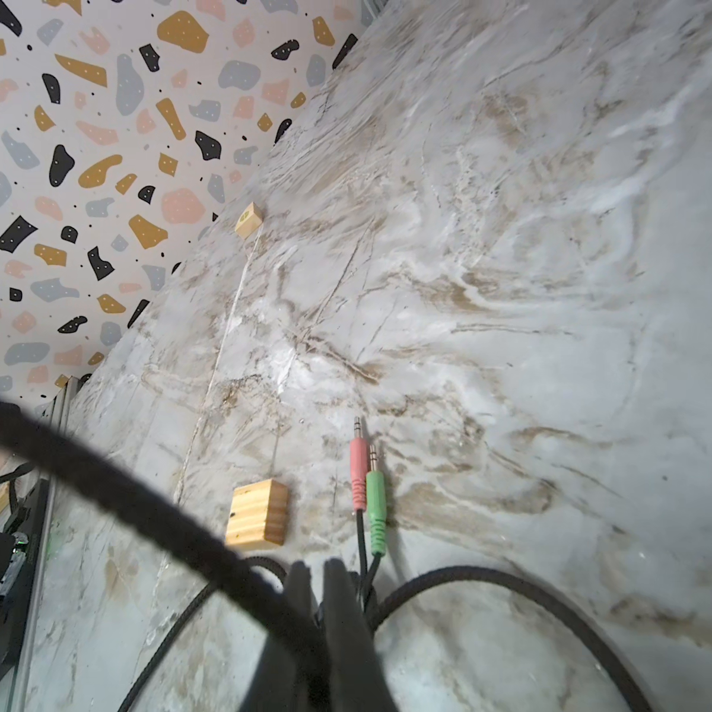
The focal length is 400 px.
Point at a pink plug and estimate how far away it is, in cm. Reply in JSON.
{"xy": [359, 448], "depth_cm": 19.7}
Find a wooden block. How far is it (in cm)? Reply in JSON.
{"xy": [256, 523], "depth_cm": 20.7}
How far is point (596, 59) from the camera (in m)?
0.23
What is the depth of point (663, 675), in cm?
10.5
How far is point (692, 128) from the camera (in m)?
0.17
